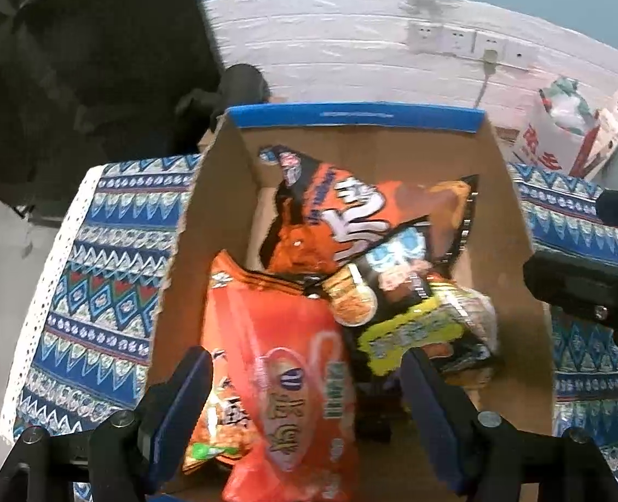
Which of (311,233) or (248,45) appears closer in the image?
(311,233)

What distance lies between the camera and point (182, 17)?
585 mm

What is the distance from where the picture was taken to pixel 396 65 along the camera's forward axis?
75.7 cm

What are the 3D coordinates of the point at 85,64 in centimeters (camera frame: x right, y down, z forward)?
(-36.0, -30.7, 39.3)

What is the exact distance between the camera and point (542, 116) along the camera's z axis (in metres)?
0.607

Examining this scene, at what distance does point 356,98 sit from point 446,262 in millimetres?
794

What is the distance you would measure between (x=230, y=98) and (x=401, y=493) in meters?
0.802

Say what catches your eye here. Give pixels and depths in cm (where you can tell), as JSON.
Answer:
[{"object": "open cardboard box", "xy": [356, 122], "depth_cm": 26.6}, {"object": "yellow band", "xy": [410, 316]}, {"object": "blue patterned cloth", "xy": [104, 289], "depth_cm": 32.3}, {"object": "red bag", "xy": [296, 387], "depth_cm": 17.3}, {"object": "orange bag", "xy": [340, 218], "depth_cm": 21.3}, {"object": "white printed bag", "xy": [553, 141], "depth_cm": 61.1}]

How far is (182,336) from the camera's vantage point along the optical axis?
19.9cm

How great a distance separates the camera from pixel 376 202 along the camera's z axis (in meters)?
0.207

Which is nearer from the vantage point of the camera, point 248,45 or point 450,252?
point 450,252

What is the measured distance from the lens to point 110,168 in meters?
0.399

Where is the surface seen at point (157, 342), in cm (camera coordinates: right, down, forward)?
(-8.7, 5.2, 17.3)

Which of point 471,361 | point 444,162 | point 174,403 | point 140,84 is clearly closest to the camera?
point 174,403

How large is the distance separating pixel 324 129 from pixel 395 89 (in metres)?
0.682

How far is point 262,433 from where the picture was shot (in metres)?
0.161

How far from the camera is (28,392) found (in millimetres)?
249

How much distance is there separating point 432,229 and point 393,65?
2.419 ft
